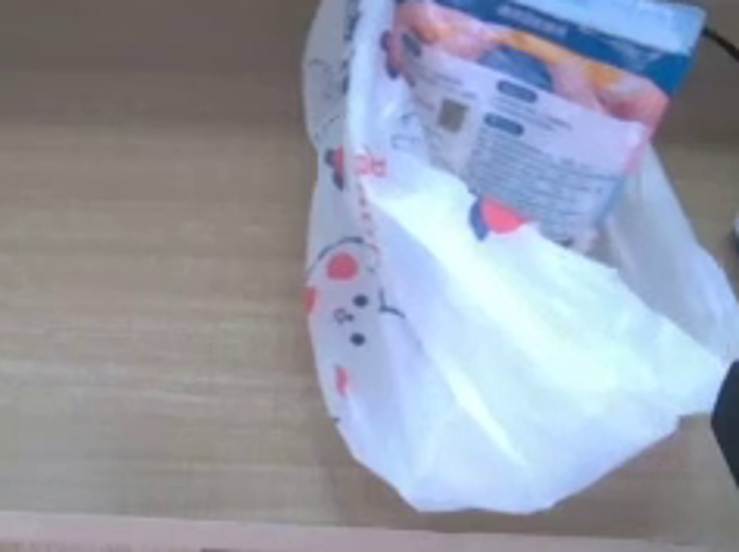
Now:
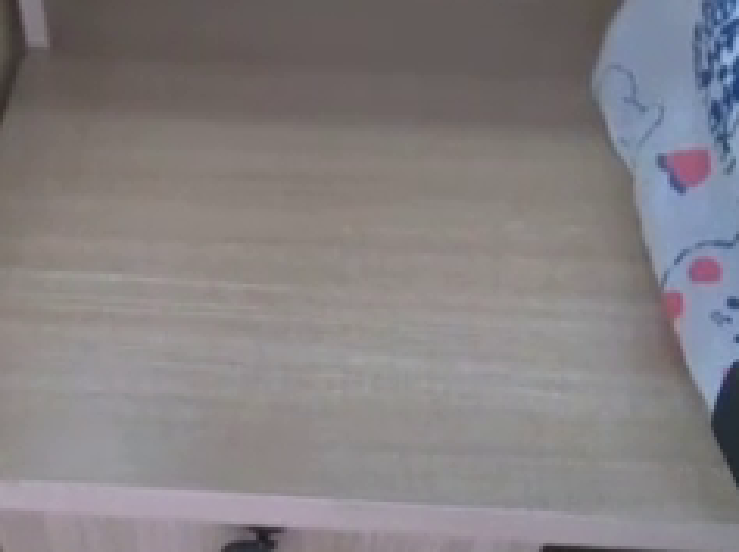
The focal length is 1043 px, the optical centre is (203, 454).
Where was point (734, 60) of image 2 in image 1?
[349, 55]
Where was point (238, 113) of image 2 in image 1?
out of view
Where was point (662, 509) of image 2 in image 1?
[283, 513]
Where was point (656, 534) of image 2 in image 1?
[280, 538]
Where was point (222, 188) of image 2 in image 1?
out of view
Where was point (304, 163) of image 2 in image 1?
out of view
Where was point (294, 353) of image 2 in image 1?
out of view
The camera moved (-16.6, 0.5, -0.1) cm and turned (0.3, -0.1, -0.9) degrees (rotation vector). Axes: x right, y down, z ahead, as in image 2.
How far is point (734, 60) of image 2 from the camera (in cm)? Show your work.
Same point in image 1: (349, 55)
Lens distortion: too large to triangulate
Depth by eye ≈ 45.3 cm
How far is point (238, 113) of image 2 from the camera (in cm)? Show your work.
Same point in image 1: out of view, so can't triangulate
Depth by eye ≈ 60.0 cm
